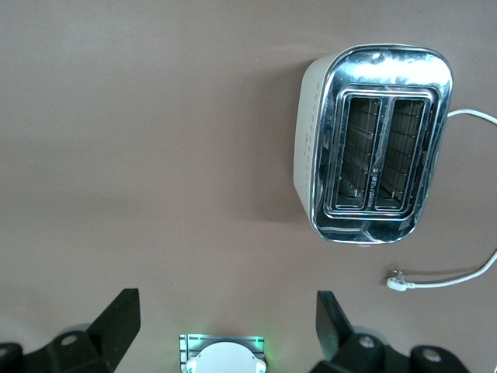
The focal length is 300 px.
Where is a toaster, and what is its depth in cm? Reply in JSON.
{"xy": [373, 155], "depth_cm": 37.9}
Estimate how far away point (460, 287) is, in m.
0.649
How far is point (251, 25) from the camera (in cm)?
47.8
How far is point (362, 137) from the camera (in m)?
0.395
